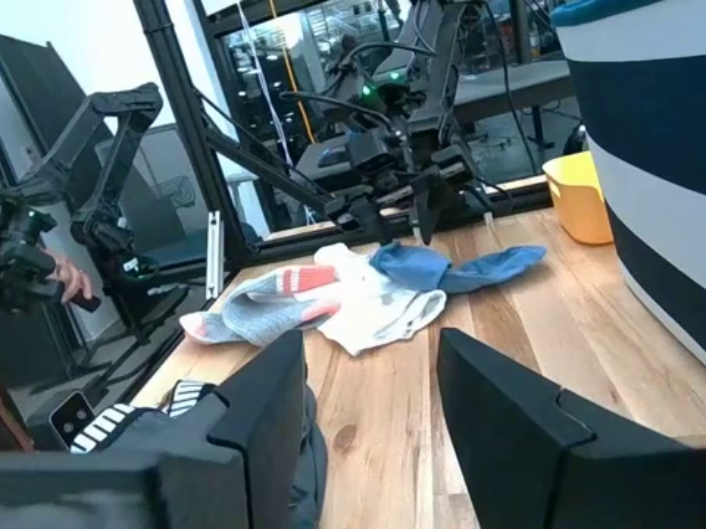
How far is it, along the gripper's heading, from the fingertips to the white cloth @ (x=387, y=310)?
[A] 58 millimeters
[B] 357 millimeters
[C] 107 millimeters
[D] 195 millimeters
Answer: B
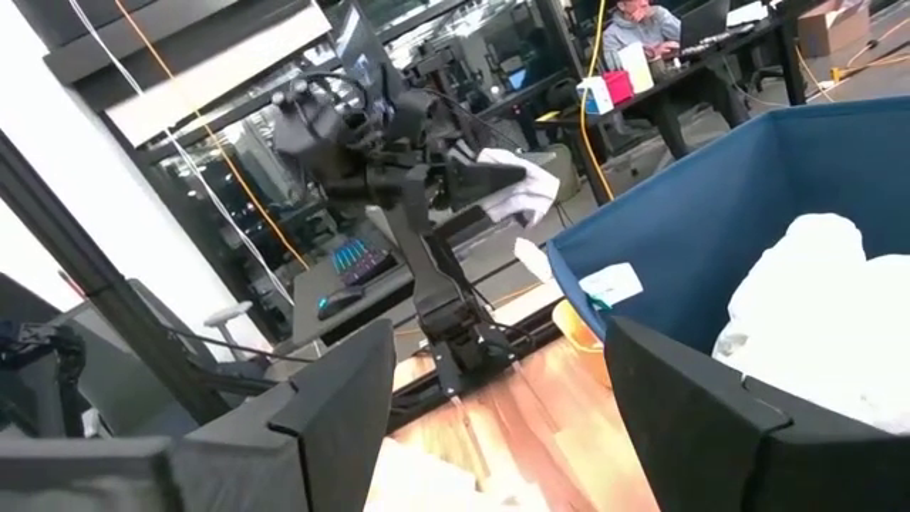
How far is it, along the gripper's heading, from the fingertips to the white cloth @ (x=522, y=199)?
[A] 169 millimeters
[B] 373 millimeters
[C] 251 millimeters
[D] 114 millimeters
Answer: B
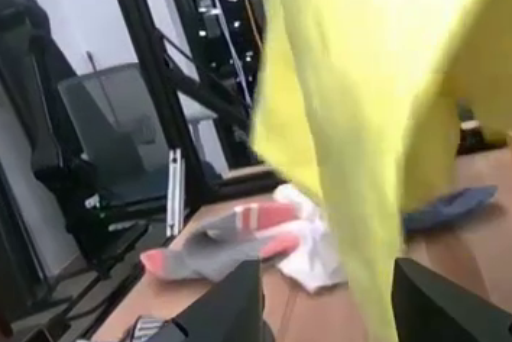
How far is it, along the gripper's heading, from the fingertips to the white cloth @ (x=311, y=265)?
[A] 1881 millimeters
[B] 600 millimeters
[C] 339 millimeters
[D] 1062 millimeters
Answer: C
